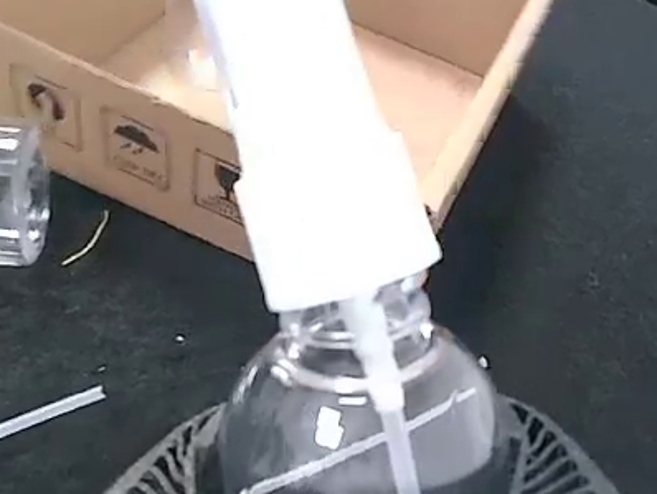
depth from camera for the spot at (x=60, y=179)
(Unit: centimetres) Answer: about 25.1 centimetres
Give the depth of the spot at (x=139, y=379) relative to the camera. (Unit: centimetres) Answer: about 20.8 centimetres
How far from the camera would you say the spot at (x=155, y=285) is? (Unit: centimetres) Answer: about 22.8 centimetres
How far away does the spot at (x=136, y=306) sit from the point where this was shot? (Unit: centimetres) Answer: about 22.3 centimetres
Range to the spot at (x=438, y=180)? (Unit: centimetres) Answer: about 20.5 centimetres
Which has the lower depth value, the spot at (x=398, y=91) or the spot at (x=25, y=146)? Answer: the spot at (x=25, y=146)
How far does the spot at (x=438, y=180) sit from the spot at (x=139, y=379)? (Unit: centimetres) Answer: about 9.8 centimetres
